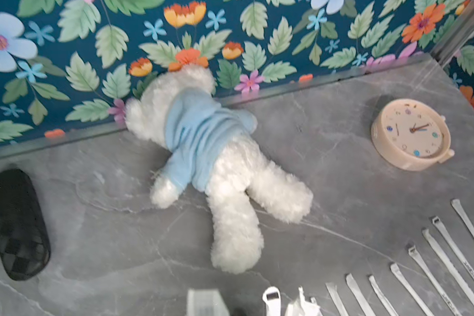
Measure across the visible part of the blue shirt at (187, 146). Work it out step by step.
True size ≈ 12.4 cm
Opposite edges: (165, 174), (221, 105)
Apparent size = √((221 - 165)² + (174 - 105)²) = 89 px
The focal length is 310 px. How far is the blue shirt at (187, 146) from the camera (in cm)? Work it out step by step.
Distance from the camera = focal length · true size / apparent size = 310 · 12.4 / 89 = 43.2 cm
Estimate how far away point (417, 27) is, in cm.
62.8
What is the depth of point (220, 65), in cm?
53.7
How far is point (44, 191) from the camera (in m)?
0.485
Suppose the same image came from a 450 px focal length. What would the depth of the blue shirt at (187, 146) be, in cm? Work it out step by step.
Distance from the camera = focal length · true size / apparent size = 450 · 12.4 / 89 = 62.7 cm
